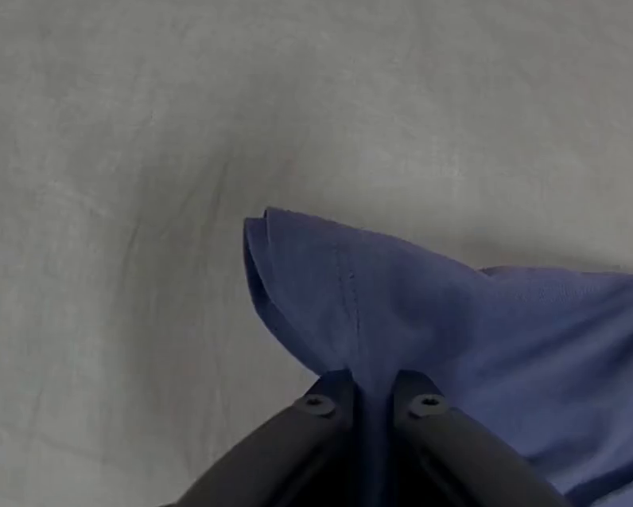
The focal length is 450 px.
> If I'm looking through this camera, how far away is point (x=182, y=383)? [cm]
18.8cm
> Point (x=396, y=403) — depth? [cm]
9.7cm
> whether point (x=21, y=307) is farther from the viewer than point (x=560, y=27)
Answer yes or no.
no
